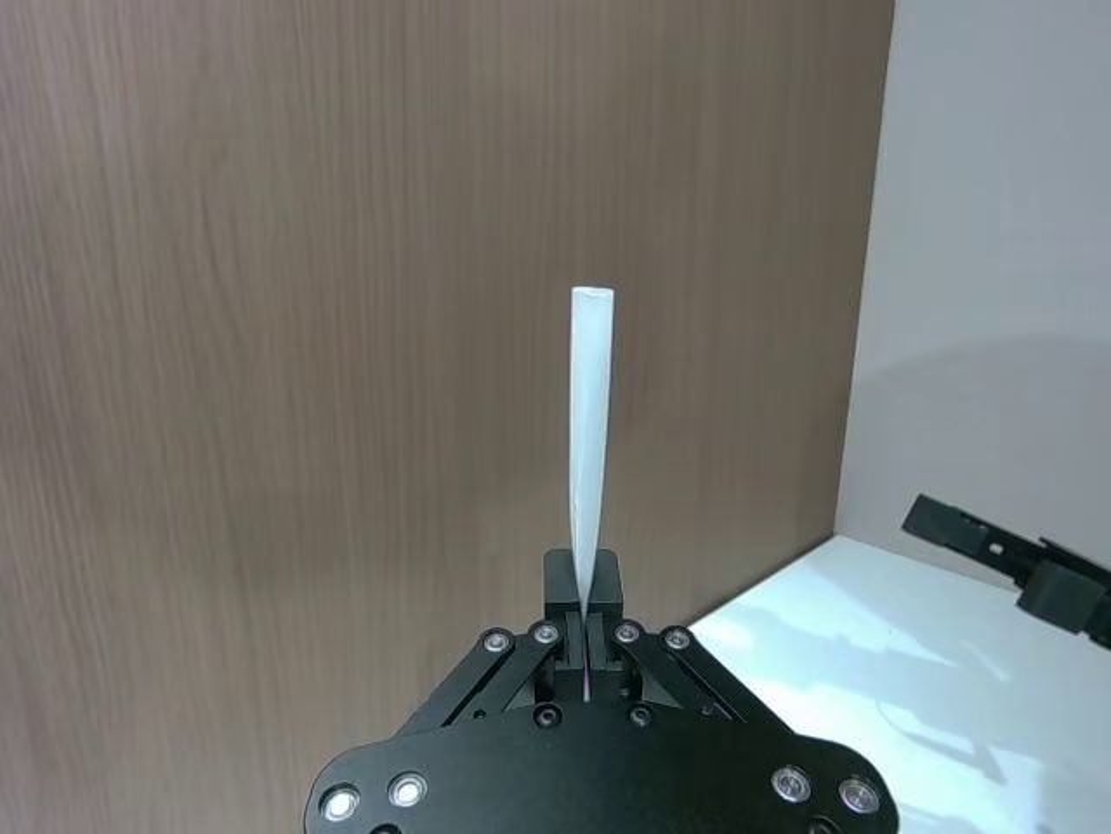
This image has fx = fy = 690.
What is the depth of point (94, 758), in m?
0.307
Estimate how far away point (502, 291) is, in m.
0.409
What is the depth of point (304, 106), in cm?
30.9
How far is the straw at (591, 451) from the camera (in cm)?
15.9
